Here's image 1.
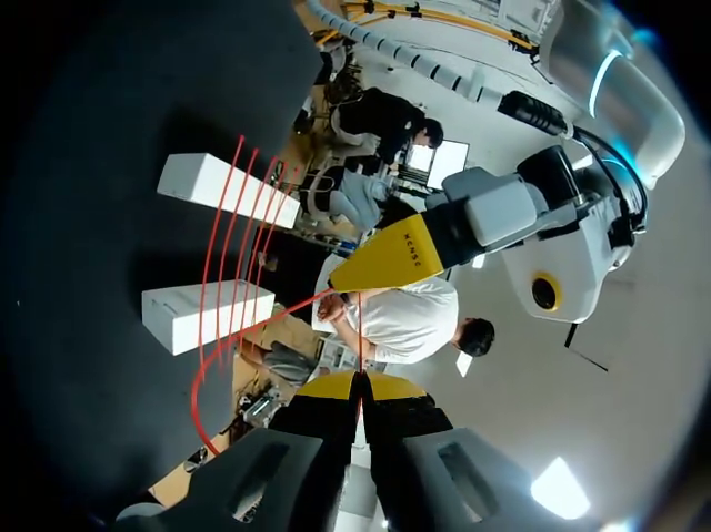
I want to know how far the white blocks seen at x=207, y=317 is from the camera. 12 inches
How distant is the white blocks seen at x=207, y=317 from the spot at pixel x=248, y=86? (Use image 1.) 17 inches
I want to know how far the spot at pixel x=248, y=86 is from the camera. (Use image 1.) 12 inches
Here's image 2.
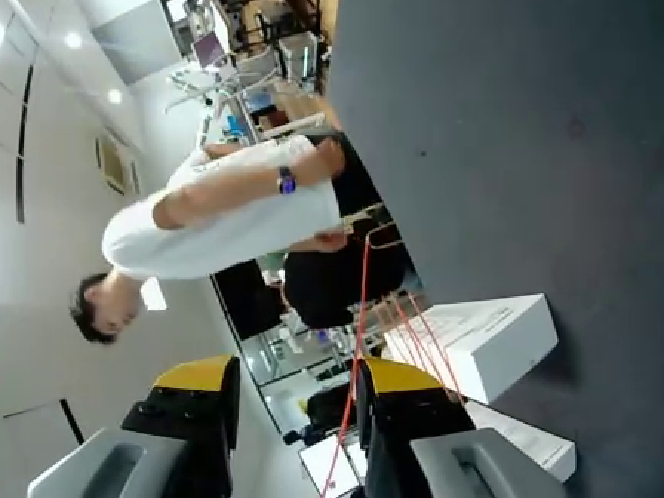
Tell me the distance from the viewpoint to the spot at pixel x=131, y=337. 98 inches
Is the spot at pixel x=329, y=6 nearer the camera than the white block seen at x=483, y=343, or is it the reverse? the white block seen at x=483, y=343
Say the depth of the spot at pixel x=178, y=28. 154 inches
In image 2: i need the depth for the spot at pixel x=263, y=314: 90 inches
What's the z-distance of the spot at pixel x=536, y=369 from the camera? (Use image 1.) 62 inches
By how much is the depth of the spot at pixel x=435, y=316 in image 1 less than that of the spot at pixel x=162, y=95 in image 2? 137 inches
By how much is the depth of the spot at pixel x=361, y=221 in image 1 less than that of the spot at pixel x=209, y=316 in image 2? 159 inches
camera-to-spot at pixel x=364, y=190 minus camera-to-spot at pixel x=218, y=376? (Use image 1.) 31 inches
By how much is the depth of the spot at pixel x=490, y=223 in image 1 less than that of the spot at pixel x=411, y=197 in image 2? 15 inches
